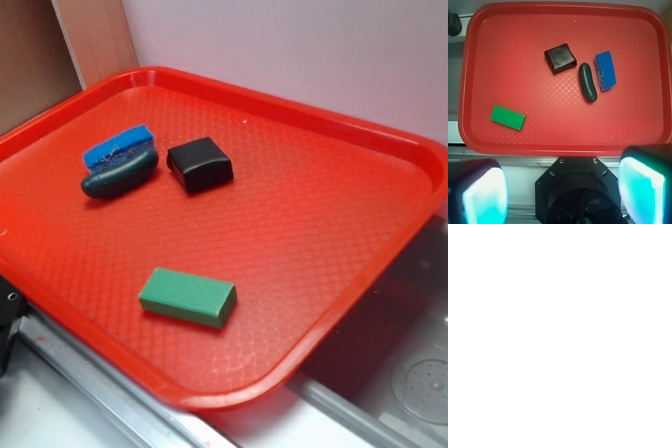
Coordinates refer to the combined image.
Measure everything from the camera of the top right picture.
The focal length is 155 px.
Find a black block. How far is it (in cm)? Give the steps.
Pixel: (560, 58)
Edge pixels: (548, 63), (571, 53)
Apparent size = sqrt((571 - 548)^2 + (63 - 53)^2) = 25 px
Physical size ≈ 4.6 cm
Distance = focal length * physical size / apparent size = 155 * 4.6 / 25 = 28.5 cm
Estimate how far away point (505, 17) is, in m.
0.30
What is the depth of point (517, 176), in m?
0.28
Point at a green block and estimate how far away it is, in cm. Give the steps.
Pixel: (507, 117)
Edge pixels: (492, 112), (523, 123)
Apparent size = sqrt((523 - 492)^2 + (123 - 112)^2) = 33 px
Physical size ≈ 6.2 cm
Distance = focal length * physical size / apparent size = 155 * 6.2 / 33 = 29.1 cm
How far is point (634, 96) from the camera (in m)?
0.30
